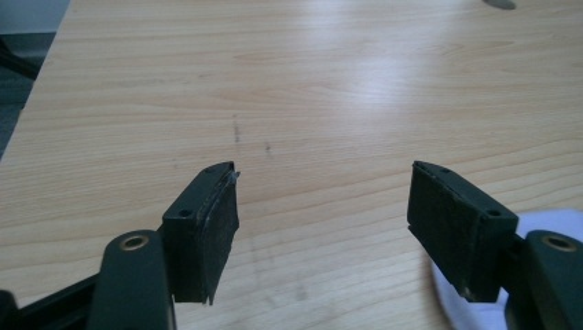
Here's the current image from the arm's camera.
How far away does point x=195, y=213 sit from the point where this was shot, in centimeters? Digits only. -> 7.0
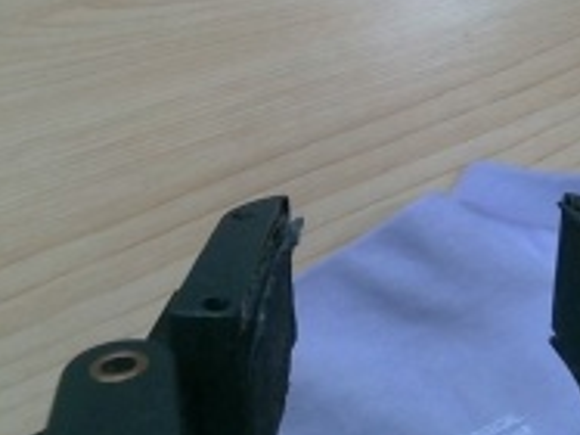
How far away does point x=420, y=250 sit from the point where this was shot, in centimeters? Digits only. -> 17.9
